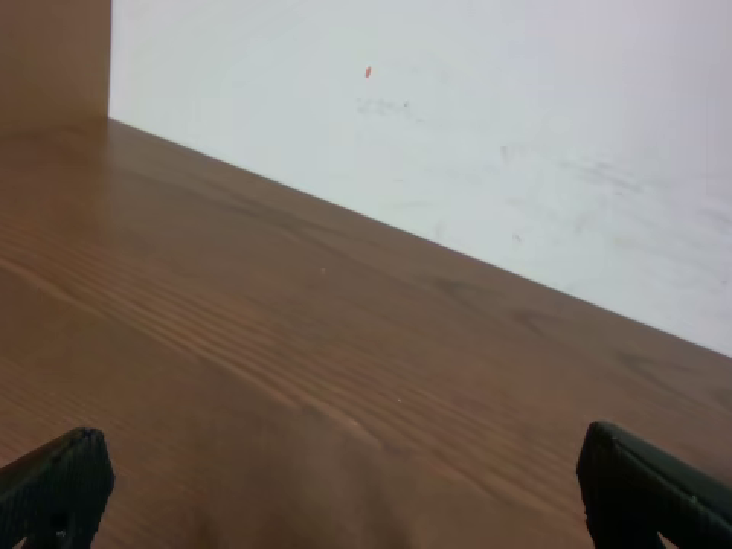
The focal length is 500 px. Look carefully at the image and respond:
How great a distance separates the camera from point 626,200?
56.3 cm

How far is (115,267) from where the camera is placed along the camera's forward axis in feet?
1.329

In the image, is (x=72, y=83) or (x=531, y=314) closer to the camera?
(x=531, y=314)

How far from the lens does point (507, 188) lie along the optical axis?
590 millimetres

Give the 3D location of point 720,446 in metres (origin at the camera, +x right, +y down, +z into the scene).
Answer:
(0.304, 0.147, 0.442)

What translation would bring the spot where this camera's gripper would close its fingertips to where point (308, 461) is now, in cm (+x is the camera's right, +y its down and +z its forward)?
(-2.8, 8.0, 20.5)

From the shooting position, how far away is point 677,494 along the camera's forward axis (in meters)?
0.071

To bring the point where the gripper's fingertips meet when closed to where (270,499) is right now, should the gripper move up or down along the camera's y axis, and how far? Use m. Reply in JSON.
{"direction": "down", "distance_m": 0.091}

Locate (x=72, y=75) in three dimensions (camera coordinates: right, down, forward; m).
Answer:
(-0.376, -0.255, 0.606)

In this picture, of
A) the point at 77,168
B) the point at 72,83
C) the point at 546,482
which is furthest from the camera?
the point at 72,83

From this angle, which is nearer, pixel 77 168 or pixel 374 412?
pixel 374 412

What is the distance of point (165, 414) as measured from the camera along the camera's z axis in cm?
29.6

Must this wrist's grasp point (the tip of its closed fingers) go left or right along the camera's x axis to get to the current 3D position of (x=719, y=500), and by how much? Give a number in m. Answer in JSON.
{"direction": "right", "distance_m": 0.053}

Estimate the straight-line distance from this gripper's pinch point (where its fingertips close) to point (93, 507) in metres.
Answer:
0.044

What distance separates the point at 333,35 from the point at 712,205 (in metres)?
0.451

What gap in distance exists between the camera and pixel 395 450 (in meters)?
0.328

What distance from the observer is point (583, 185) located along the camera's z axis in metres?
0.567

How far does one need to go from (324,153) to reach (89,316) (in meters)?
0.370

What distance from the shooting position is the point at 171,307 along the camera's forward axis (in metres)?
0.384

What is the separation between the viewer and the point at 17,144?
1.794 feet

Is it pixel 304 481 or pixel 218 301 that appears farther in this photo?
pixel 218 301

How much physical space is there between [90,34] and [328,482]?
63.0cm

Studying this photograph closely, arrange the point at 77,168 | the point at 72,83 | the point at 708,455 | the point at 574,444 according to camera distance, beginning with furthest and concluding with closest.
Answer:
the point at 72,83, the point at 77,168, the point at 708,455, the point at 574,444

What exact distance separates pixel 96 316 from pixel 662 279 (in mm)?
589

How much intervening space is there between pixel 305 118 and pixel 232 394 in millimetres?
401

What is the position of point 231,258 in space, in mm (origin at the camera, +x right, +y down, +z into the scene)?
(-130, -15, 470)

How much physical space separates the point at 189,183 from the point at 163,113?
0.154m
